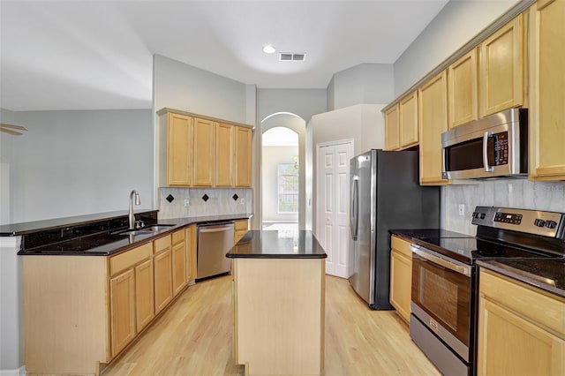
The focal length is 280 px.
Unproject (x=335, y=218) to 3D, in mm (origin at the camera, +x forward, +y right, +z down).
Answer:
(4191, 793, 460)

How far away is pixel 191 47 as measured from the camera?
12.5 ft

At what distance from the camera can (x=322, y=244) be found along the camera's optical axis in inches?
172

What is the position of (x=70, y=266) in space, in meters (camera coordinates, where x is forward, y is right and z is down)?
(1.95, -1.49, 0.55)

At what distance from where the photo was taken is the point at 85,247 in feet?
6.81

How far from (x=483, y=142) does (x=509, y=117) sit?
0.24m

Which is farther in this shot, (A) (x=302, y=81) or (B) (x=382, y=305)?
(A) (x=302, y=81)

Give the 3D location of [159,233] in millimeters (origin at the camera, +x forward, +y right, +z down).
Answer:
(2834, -1257, 464)

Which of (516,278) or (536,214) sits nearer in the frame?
(516,278)

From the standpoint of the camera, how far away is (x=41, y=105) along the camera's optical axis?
6.22 metres

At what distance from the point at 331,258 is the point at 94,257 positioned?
3171mm

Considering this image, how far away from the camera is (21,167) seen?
6480 mm

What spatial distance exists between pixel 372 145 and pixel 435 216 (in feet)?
4.58

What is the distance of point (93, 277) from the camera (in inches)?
76.6

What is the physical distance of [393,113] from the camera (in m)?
3.60

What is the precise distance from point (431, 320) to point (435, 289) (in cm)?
25

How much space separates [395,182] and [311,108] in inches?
111

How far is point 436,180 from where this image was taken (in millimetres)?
2613

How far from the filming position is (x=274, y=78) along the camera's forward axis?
486 centimetres

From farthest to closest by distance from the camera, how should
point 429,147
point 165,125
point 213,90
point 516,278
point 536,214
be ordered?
1. point 213,90
2. point 165,125
3. point 429,147
4. point 536,214
5. point 516,278

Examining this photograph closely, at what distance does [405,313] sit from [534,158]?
68.3 inches

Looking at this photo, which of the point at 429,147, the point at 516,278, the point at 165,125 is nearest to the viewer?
the point at 516,278

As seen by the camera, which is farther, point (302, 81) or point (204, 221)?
point (302, 81)
